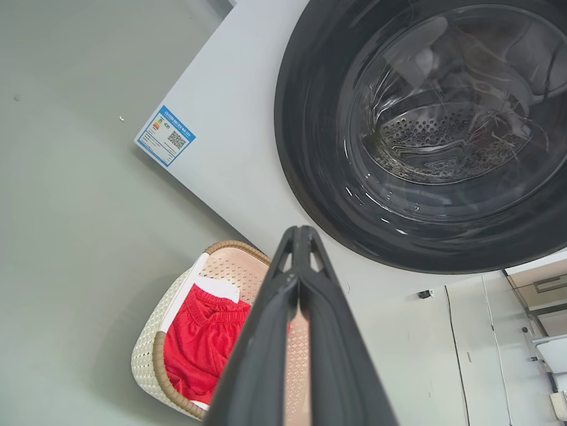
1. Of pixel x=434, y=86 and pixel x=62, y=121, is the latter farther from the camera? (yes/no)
Yes.
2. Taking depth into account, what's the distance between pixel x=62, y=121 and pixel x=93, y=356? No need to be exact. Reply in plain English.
About 16 inches.
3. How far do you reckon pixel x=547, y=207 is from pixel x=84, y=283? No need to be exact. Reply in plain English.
Straight line: 28 inches.
